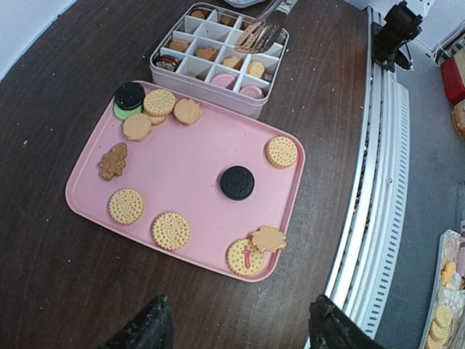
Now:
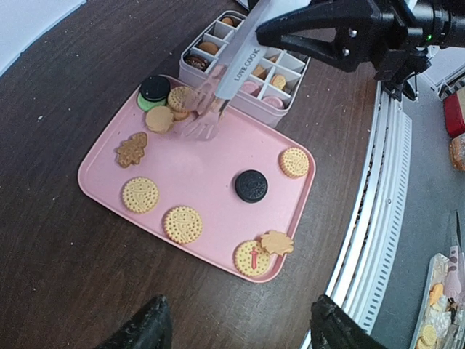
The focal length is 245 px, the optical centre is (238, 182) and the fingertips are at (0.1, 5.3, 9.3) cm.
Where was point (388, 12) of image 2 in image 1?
out of view
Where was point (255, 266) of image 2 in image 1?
[249, 265]
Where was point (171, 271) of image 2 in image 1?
[165, 278]
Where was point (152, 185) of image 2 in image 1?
[137, 195]
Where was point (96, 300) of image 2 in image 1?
[98, 312]
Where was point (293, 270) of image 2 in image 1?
[291, 265]
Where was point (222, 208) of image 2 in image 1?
[209, 209]
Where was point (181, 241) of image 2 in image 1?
[170, 247]
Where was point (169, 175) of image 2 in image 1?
[152, 182]
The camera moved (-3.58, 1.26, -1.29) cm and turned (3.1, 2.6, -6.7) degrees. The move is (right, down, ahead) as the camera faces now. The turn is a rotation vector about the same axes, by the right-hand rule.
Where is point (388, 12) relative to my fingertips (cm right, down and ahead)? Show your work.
In image 1: out of view, so can't triangulate
Depth by eye ≈ 11.2 cm
Right of the camera ≈ 9.7 cm
Down from the camera ≈ -11.0 cm
From the fingertips = (right, down, depth) − fingertips = (9.7, -11.0, 11.2) − (0.1, 5.3, 9.3) = (9.6, -16.3, 1.9) cm
Would the fingertips close on that exact spot? no
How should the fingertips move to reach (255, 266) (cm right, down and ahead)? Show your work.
In image 1: (249, 265)
Lens distortion: small
Corrected for the turn = (249, 265) rotated by (-3.1, -2.6, 6.7) degrees = (227, 280)
Parallax in x = 227 − 255 = -28 px
Pixels from centre = 227 − 238 = -11 px
Depth = (focal length × move right − pixels from centre × move ahead) ÷ parallax = (245 × (-3.58) − (-11) × (-1.29)) ÷ (-28) = (-877.1 − 14.19) ÷ (-28) = -891.29 ÷ (-28) = 31.8 cm
Right of the camera ≈ 2.2 cm
Down from the camera ≈ 11.3 cm
From the fingertips = (right, down, depth) − fingertips = (2.2, 11.3, 31.8) − (0.1, 5.3, 9.3) = (2.1, 6.0, 22.5) cm
Would the fingertips close on that exact spot? no
